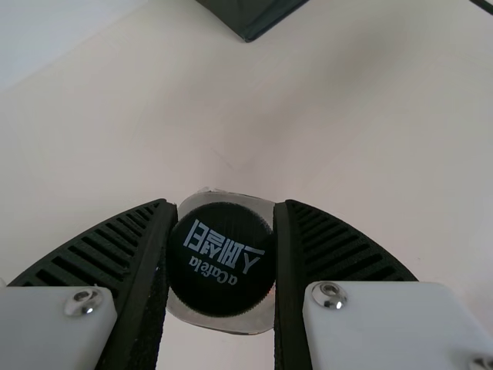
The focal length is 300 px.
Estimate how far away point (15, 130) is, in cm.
32.2
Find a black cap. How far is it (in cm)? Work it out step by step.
Location: (221, 248)
Edge pixels: (220, 203), (220, 315)
Size in pixels = 315 - 203 = 112 px
Actual size ≈ 3.8 cm
Distance = focal length * actual size / size in pixels = 300 * 3.8 / 112 = 10.2 cm
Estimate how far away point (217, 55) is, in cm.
36.4
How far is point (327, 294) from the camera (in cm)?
6.8
